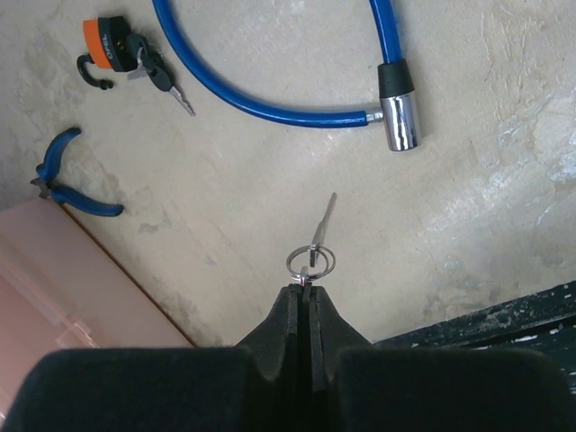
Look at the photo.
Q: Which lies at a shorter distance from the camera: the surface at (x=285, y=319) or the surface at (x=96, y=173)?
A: The surface at (x=285, y=319).
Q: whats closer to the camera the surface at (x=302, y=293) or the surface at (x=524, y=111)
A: The surface at (x=302, y=293).
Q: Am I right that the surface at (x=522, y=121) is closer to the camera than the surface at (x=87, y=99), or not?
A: Yes.
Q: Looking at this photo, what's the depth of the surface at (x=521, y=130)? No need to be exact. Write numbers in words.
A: Ten inches.
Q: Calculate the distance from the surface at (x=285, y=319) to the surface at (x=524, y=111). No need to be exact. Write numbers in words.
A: Nine inches.
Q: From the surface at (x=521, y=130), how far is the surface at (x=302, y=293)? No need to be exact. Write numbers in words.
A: Eight inches.
